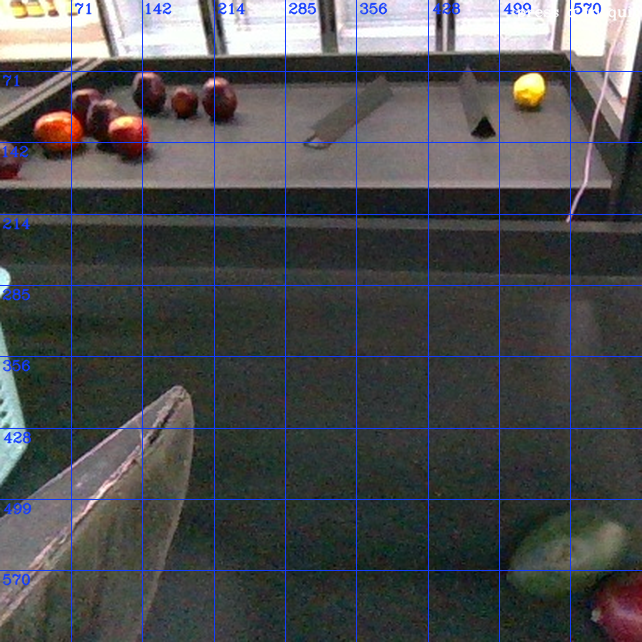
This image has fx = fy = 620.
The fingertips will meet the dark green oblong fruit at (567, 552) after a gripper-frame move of 12 centimeters right, 34 centimeters down and 22 centimeters forward.
